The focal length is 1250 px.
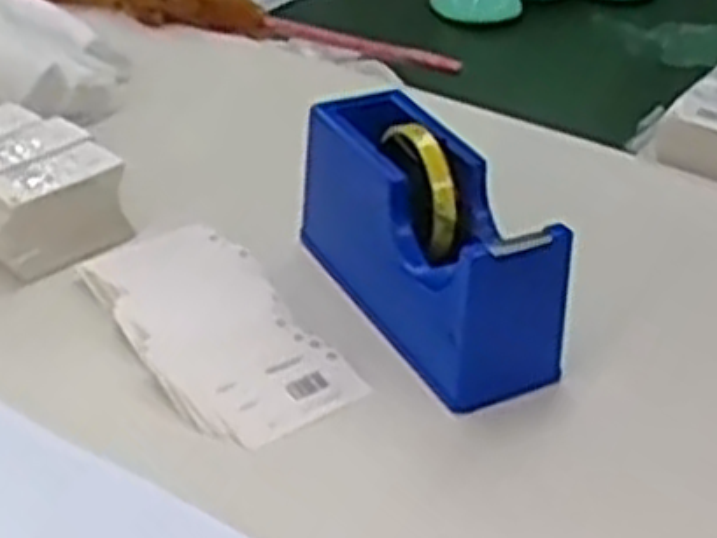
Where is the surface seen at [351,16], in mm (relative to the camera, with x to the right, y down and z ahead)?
(-8, -288, 1415)

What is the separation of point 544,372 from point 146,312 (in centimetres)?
23.9

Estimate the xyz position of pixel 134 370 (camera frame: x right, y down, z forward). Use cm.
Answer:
(-12.8, 5.8, 72.4)

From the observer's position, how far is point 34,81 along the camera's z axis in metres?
0.910

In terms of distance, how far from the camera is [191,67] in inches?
43.26

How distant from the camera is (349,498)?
710 millimetres

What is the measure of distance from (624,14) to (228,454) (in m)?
0.755

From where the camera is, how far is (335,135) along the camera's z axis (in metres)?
0.777

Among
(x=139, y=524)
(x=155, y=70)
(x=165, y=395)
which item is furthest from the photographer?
(x=155, y=70)

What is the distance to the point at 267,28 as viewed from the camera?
1140 millimetres

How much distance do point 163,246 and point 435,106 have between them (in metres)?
0.314

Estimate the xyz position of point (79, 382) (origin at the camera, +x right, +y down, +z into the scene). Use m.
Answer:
(-0.161, 0.066, 0.737)

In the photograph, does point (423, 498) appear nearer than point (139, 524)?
No

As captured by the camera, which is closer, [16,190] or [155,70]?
[16,190]

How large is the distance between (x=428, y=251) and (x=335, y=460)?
0.436 ft

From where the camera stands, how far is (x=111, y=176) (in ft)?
2.664

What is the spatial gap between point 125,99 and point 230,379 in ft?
1.413

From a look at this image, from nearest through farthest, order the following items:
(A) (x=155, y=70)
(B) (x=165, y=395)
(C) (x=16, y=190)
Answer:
(B) (x=165, y=395) → (C) (x=16, y=190) → (A) (x=155, y=70)

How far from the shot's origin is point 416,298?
2.406 ft

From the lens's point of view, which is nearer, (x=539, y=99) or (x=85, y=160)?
(x=85, y=160)

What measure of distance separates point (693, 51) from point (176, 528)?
2.672ft

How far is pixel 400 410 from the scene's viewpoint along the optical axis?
725mm

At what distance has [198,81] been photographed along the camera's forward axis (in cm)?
109.8
